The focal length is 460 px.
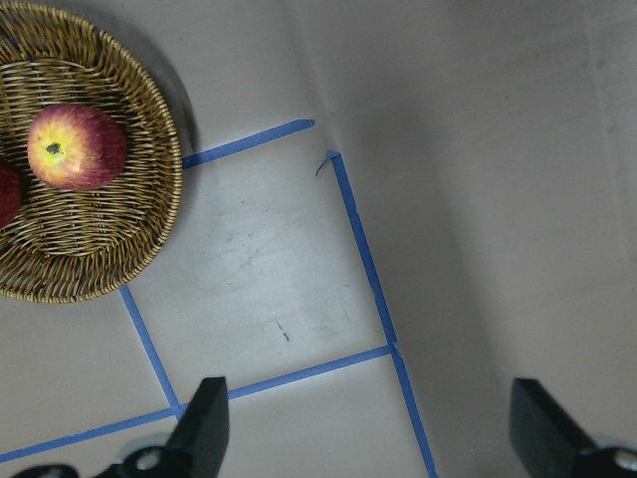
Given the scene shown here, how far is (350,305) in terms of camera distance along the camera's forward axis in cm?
45.0

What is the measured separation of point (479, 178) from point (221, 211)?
239 mm

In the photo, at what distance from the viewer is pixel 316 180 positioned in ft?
1.390

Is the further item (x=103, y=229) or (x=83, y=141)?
(x=103, y=229)

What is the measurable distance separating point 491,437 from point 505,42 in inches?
15.22

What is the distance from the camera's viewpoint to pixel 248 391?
1.551 feet

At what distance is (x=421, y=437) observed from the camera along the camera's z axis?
0.483 m

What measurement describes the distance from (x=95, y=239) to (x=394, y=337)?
0.302 metres

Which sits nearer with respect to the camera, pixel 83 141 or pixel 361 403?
pixel 83 141

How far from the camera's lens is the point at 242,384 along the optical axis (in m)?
0.471

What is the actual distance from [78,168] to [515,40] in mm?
375

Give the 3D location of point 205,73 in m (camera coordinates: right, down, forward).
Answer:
(-0.101, -0.147, 0.404)

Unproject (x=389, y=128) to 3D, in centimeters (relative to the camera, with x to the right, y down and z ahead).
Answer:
(6.1, -10.0, 41.3)

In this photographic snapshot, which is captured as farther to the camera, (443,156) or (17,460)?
(17,460)

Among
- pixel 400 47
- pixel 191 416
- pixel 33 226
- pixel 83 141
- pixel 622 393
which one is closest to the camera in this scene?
pixel 191 416

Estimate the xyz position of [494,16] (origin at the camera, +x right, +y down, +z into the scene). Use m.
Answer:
(0.147, -0.191, 0.392)

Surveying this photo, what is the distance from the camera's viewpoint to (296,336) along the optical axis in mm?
458

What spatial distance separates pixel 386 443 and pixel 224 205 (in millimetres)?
298

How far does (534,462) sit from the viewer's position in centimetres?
12.8

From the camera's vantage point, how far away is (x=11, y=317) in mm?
455

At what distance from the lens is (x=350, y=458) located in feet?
1.604

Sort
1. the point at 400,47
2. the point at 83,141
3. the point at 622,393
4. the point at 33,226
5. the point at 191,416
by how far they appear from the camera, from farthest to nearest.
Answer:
the point at 622,393
the point at 33,226
the point at 400,47
the point at 83,141
the point at 191,416

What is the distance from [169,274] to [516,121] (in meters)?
0.350
